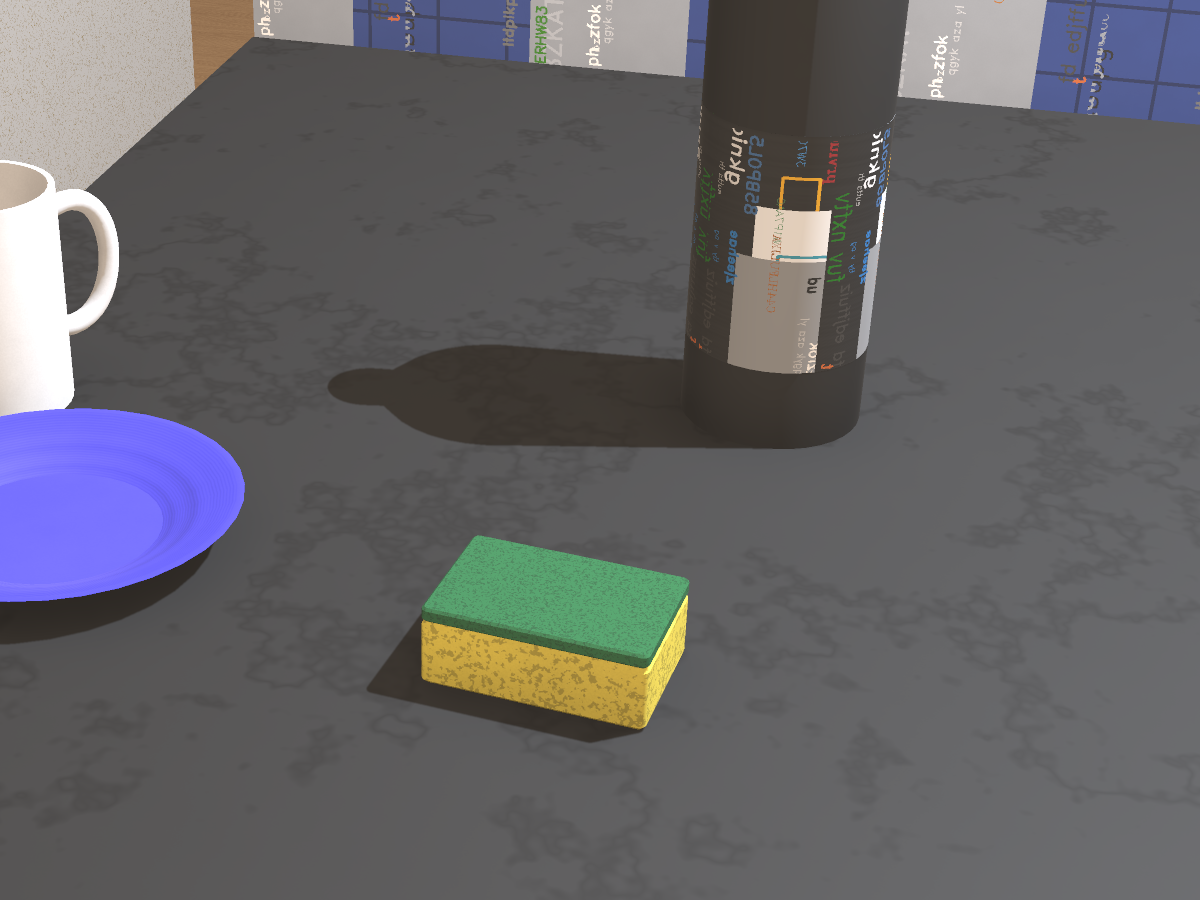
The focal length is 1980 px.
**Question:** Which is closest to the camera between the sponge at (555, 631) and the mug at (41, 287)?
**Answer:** The sponge.

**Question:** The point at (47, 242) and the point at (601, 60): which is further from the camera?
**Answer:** The point at (601, 60).

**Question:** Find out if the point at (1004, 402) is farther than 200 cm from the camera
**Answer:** No.

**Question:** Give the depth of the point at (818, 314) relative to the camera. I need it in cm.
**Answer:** 90.4 cm.

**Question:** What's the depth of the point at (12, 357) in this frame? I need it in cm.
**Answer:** 90.4 cm.

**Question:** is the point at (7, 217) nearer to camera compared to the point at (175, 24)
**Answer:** Yes.

